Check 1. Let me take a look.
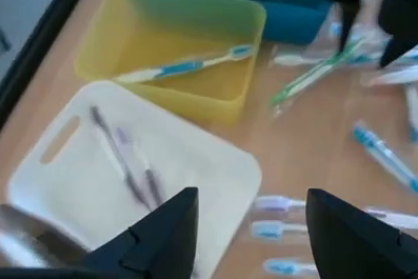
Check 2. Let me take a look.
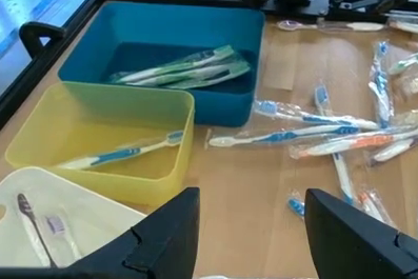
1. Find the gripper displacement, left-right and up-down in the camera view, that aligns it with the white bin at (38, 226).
18.8 cm left, 13.4 cm down
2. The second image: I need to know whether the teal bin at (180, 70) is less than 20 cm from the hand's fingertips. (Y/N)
N
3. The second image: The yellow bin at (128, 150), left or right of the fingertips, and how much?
12.4 cm left
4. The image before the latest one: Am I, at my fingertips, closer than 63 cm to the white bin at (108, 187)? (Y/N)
Y
